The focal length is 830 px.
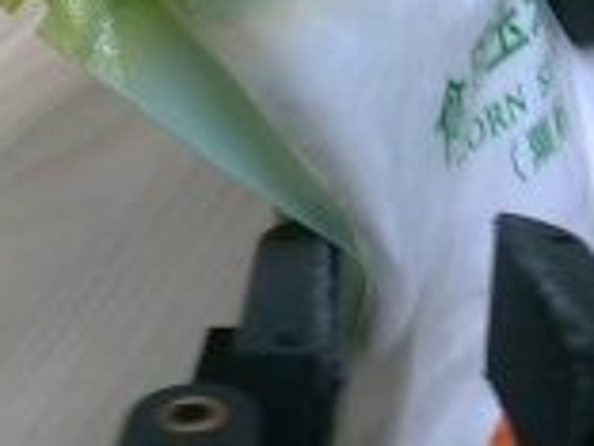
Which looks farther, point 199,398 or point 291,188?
point 291,188

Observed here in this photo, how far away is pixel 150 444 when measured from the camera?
0.065 meters

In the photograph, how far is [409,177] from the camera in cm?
9.6

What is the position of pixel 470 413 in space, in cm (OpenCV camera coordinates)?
(2.9, 3.1, 13.4)

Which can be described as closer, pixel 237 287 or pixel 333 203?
pixel 333 203

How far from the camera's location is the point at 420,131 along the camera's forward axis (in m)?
0.108

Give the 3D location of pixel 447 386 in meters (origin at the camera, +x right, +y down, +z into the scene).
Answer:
(0.024, 0.026, 0.130)

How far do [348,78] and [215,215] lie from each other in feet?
0.420

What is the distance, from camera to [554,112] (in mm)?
136

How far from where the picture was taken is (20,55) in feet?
0.850

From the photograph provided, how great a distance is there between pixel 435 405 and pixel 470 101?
48 millimetres

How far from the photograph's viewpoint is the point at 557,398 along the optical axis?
0.261ft

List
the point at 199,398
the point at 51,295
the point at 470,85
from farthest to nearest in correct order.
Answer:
1. the point at 51,295
2. the point at 470,85
3. the point at 199,398

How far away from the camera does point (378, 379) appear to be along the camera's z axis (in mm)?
123

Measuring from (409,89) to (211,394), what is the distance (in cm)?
5.9

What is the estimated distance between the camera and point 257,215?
0.231 m

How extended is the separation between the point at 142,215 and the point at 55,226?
0.89 inches

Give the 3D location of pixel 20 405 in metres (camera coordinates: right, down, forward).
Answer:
(-0.062, 0.041, 0.189)

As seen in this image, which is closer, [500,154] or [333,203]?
[333,203]

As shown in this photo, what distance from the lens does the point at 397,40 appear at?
0.364 feet

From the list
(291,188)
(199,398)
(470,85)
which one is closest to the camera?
(199,398)

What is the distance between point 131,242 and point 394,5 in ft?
0.420

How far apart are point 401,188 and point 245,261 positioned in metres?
0.129
